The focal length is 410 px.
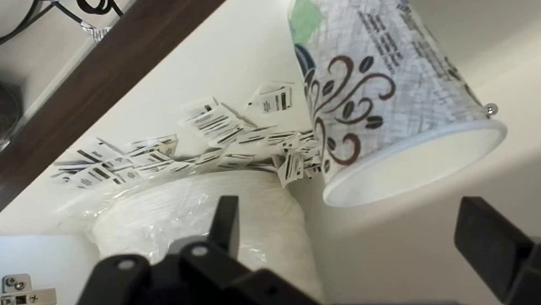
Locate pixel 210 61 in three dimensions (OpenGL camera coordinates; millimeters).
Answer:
(-38, 57, -258)

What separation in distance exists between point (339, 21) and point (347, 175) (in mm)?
72

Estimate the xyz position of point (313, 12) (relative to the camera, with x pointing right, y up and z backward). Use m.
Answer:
(0.021, 0.068, -0.201)

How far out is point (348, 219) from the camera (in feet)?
1.593

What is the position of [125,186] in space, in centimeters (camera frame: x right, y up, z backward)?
(-13.6, -3.2, -38.2)

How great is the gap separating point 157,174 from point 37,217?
0.425 feet

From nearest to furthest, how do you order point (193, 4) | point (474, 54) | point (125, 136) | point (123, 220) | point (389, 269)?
1. point (193, 4)
2. point (125, 136)
3. point (474, 54)
4. point (123, 220)
5. point (389, 269)

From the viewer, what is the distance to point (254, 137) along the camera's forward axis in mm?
371

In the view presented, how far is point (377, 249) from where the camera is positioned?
0.462 m

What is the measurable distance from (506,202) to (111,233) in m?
0.382

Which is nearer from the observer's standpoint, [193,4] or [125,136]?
[193,4]

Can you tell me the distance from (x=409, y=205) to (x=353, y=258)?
9.3 centimetres

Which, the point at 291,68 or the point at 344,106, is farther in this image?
the point at 291,68

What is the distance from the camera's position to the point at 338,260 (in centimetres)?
48.9

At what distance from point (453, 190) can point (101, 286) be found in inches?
15.54

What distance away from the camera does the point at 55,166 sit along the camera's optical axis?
0.322 meters

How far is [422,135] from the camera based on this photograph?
0.485ft

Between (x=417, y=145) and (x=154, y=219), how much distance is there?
0.277 metres

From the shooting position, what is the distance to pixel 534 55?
0.384 meters

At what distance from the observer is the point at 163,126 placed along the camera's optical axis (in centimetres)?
31.2

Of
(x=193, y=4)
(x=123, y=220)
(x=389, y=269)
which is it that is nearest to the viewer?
(x=193, y=4)

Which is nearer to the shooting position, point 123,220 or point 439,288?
point 123,220

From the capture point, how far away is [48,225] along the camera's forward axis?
0.421 meters
